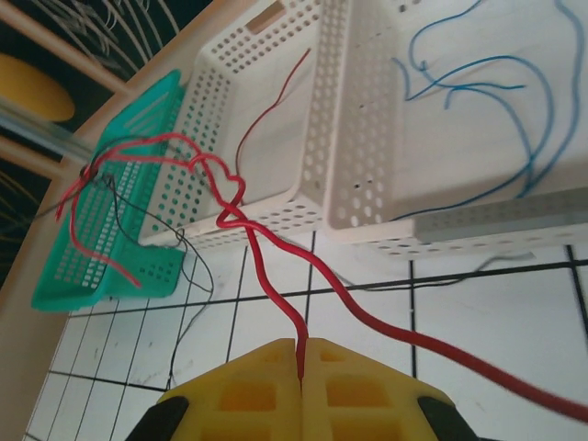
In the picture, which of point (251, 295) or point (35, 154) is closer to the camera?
point (251, 295)

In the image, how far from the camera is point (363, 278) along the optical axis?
30.4cm

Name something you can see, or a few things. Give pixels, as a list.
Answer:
- red cable (276,295)

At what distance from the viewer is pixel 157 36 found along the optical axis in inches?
22.87

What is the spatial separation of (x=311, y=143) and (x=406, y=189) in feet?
0.292

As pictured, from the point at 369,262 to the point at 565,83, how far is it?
191mm

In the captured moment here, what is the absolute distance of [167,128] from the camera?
19.26 inches

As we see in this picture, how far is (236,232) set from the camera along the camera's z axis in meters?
0.379

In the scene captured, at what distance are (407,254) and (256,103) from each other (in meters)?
0.366

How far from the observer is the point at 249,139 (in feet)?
1.679

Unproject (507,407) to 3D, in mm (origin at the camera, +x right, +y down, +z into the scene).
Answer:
(123, 105, 206)

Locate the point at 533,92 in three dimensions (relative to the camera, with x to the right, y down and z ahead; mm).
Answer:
(178, -98, 266)

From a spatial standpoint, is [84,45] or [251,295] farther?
[84,45]

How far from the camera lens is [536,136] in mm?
253

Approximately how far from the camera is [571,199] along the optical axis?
6.02 inches

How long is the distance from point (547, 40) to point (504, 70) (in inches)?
1.27

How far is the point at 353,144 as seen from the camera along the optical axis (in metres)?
0.282

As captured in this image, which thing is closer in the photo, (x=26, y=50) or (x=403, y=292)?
(x=403, y=292)
